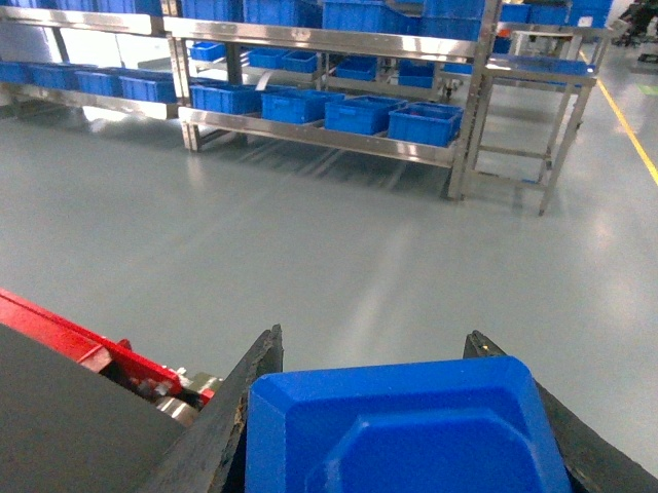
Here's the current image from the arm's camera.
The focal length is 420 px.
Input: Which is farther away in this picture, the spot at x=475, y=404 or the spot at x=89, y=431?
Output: The spot at x=89, y=431.
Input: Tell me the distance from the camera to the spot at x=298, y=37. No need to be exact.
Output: 90 inches.
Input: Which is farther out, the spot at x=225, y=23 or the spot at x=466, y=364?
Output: The spot at x=225, y=23.
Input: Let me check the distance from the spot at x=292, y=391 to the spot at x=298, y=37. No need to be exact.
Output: 100 inches.
